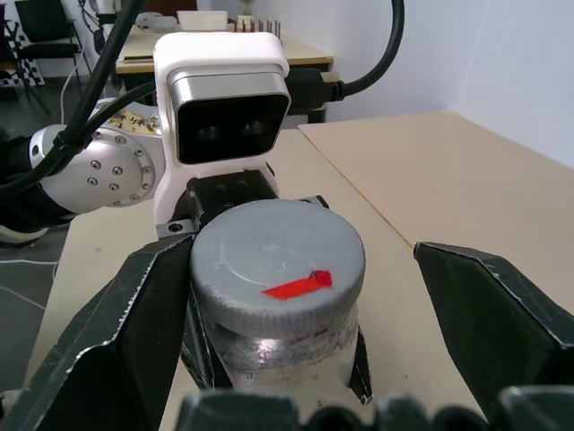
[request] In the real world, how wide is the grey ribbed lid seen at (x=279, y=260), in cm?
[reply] 4.3 centimeters
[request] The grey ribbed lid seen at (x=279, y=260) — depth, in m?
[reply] 0.090 meters
